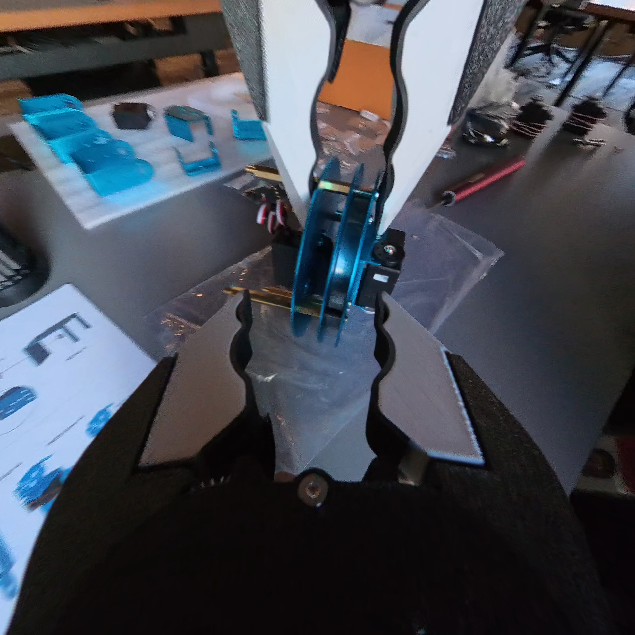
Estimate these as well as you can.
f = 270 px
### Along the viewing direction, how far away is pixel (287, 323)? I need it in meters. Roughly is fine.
Pixel (287, 323) sits about 0.23 m away.

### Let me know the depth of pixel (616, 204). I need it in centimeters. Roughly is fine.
Roughly 35 cm from the viewpoint.

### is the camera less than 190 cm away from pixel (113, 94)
yep

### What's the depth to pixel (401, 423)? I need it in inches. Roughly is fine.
About 3 in from the camera.

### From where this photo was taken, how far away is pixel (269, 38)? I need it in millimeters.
About 94 mm from the camera.

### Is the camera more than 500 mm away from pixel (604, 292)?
nope

